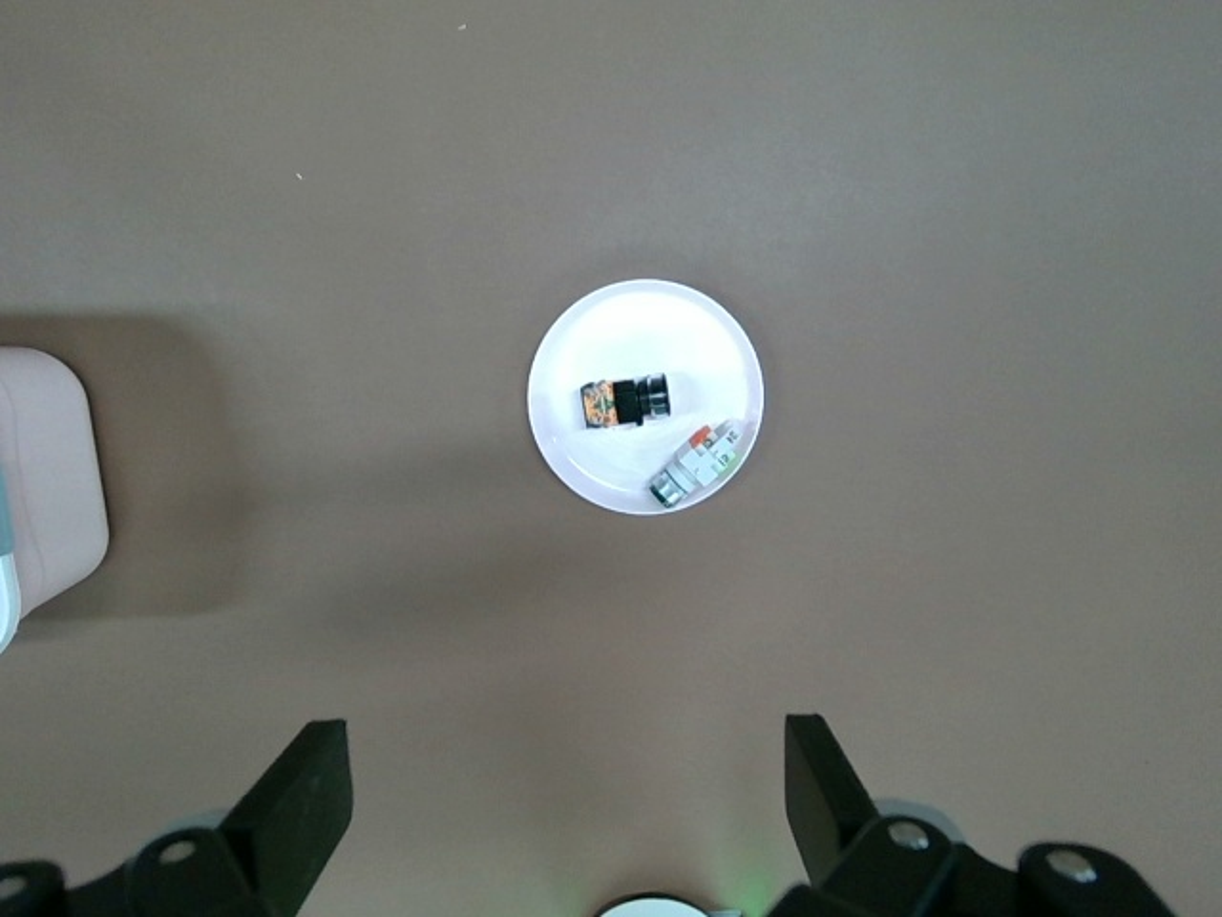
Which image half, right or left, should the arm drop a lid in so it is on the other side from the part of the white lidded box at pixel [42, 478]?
Right
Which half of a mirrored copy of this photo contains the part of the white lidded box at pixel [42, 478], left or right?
Right
